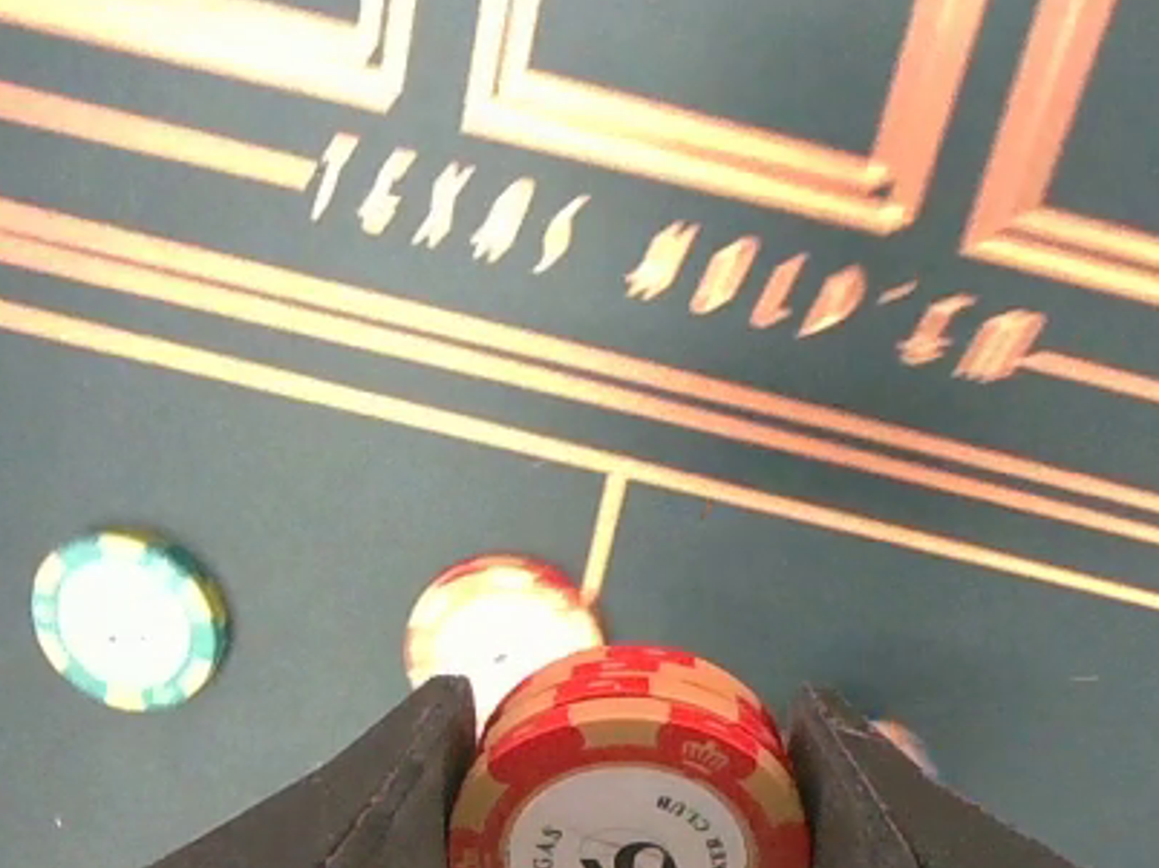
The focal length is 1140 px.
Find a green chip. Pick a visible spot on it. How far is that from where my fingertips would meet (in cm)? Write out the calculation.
Where the fingertips would meet: at (631, 704), depth ≈ 14.9 cm
Green chip: at (131, 630), depth ≈ 23.8 cm
Ahead = object depth − fingertip depth = 23.8 − 14.9 = 8.9 cm
Right of the fingertips ≈ -10.7 cm
Down from the fingertips ≈ -0.4 cm
Distance = √(ahead² + right² + down²) = √(8.9² + (-10.7)² + (-0.4)²) = 13.9 cm
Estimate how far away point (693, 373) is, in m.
0.214
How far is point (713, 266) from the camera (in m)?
0.206
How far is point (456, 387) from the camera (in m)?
0.219
